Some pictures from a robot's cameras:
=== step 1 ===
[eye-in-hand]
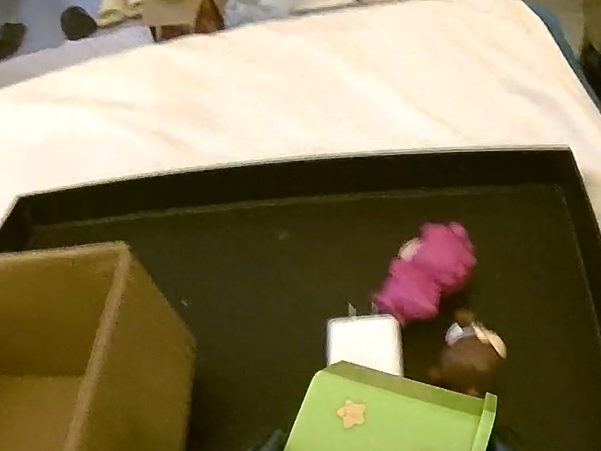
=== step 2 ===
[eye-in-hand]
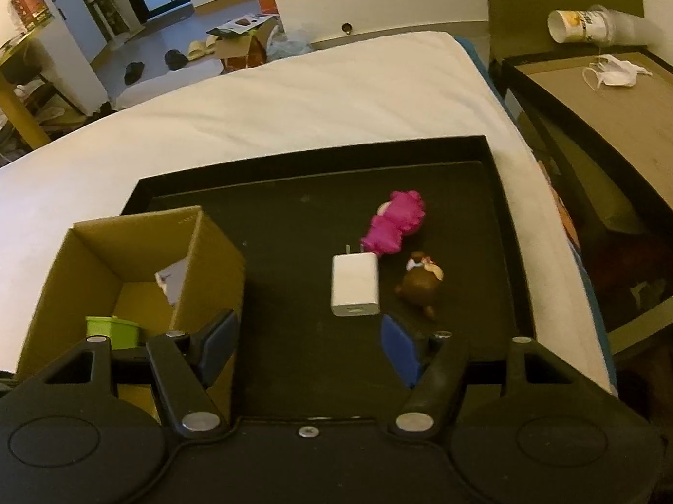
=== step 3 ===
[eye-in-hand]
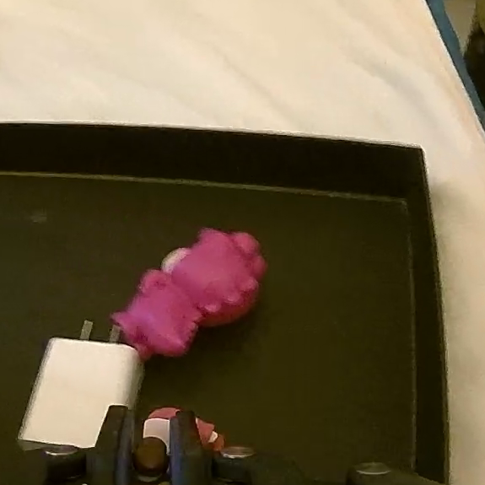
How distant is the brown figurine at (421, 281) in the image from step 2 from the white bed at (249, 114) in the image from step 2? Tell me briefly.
roughly 35.5 cm
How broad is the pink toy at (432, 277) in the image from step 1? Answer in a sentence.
That'd be about 3.7 cm.
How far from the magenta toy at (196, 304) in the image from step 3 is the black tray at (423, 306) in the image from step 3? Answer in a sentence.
That's roughly 9.5 cm.
